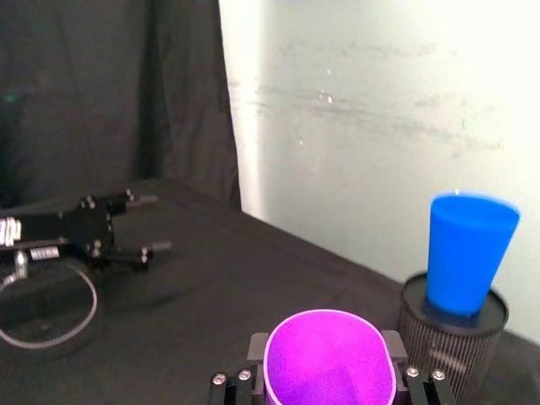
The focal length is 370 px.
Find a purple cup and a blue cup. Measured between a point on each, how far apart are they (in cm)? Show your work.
Purple cup: at (329, 371), depth ≈ 16.7 cm
Blue cup: at (472, 226), depth ≈ 25.0 cm
Difference in the image plane ≈ 12.3 cm
Depth difference = 25.0 − 16.7 = 8.3 cm
Distance = √(difference in the image plane² + depth difference²) = √(12.3² + 8.3²) = 14.8 cm
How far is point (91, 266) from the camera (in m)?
0.353
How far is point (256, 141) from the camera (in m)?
1.047
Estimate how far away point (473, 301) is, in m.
0.285
